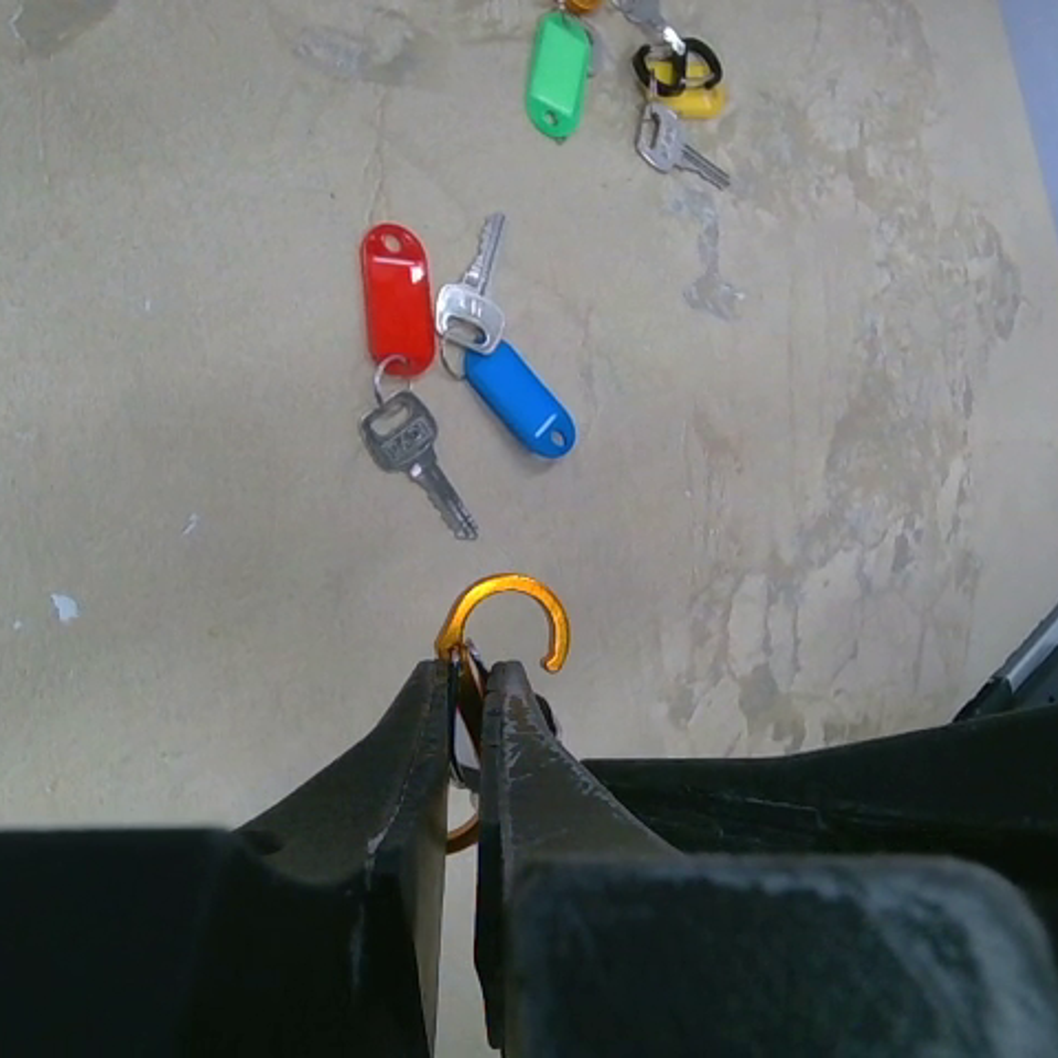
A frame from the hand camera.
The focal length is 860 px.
In the camera image, the green tag at [560, 65] is absent from which side of the silver key at [400, 428]: right or left?
left

Rejecting the object shown higher in the frame, which of the red-tagged key at [393, 258] or the green tag at [560, 65] would be chosen?
the red-tagged key

The green tag at [560, 65] is not as close as the red-tagged key at [393, 258] to which side edge of the photo, right or left?
left

